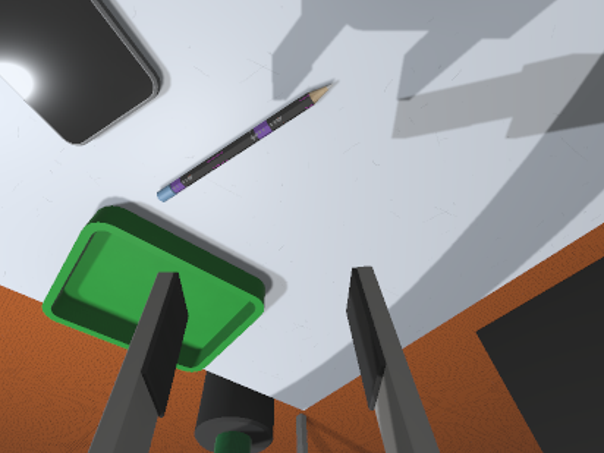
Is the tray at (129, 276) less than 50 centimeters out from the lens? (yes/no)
yes
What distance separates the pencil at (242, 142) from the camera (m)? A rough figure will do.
about 0.20 meters
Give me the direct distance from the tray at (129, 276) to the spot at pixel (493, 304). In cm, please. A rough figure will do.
about 146 centimeters
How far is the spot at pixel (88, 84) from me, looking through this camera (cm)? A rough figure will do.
about 17 centimeters
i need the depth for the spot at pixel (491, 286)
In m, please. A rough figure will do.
about 0.30 meters
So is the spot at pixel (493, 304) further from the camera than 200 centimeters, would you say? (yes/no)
no
